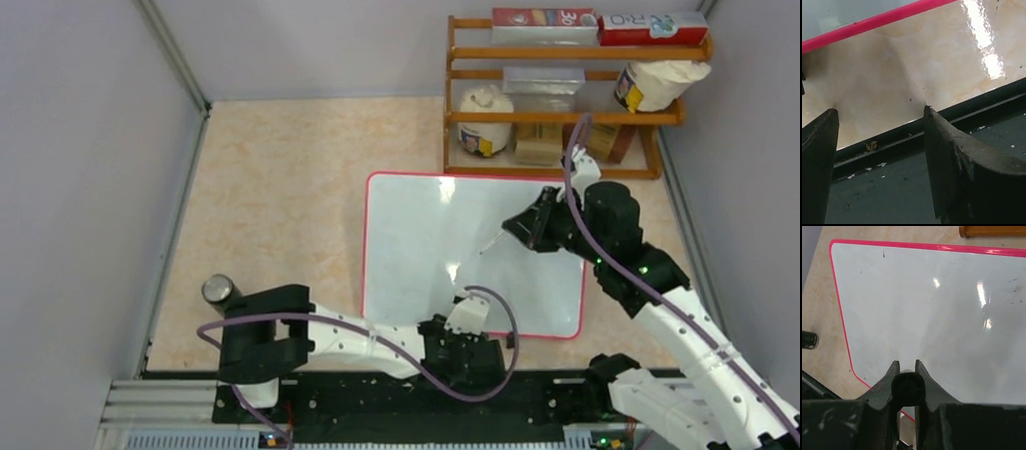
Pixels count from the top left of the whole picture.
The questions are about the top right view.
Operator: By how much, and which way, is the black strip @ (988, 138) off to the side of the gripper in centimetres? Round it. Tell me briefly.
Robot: That's 7 centimetres right.
